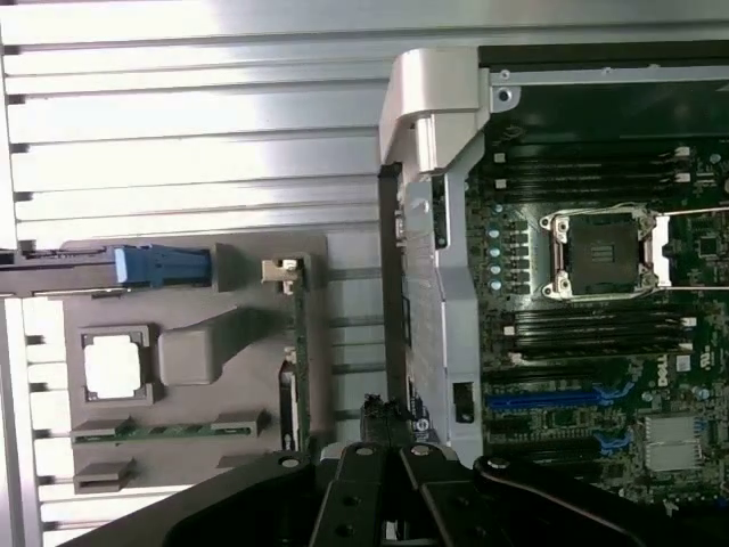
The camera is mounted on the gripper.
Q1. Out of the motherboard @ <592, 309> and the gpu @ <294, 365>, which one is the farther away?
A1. The motherboard lies farther out.

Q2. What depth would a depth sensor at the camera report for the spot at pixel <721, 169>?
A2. About 0.365 m.

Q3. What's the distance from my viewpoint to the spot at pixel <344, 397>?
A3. About 0.383 m.

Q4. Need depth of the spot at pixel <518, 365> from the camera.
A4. Maybe 0.365 m.

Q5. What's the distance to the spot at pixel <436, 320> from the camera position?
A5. 0.227 m or so.

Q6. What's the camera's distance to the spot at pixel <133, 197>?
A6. 0.373 m from the camera.

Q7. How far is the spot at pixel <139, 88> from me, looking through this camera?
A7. It's roughly 0.370 m from the lens.

